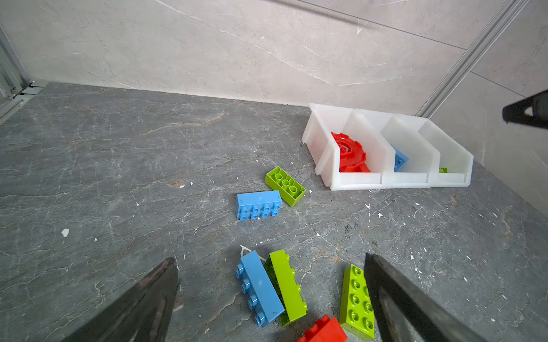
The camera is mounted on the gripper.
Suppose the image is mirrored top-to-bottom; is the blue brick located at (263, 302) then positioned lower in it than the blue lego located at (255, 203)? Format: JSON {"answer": "no"}
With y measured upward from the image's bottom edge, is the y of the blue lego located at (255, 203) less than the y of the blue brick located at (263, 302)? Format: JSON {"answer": "no"}
